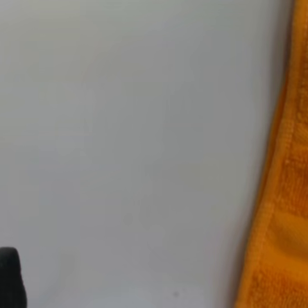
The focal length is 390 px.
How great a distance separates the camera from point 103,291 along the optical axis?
0.181 metres

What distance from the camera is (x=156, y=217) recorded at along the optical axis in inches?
6.87

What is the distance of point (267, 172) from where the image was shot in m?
0.162

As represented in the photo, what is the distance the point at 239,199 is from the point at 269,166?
0.066 feet

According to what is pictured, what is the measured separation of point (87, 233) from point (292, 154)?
0.311ft

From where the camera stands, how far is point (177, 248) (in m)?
0.176

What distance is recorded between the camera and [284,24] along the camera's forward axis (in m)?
0.160

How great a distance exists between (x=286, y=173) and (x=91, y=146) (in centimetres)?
8.3

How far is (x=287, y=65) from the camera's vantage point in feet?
0.534

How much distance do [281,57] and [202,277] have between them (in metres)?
0.102

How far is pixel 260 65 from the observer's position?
163 mm

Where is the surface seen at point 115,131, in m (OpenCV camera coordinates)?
(-0.017, -0.010, 0.170)

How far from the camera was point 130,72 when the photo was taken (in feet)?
0.545

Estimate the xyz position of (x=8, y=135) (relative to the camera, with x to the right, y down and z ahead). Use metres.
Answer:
(-0.063, -0.008, 0.172)

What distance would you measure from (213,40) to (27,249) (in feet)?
0.405

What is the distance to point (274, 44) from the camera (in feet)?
0.530

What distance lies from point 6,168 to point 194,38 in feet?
0.324

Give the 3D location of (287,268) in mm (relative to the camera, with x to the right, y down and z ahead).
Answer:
(55, 47, 161)
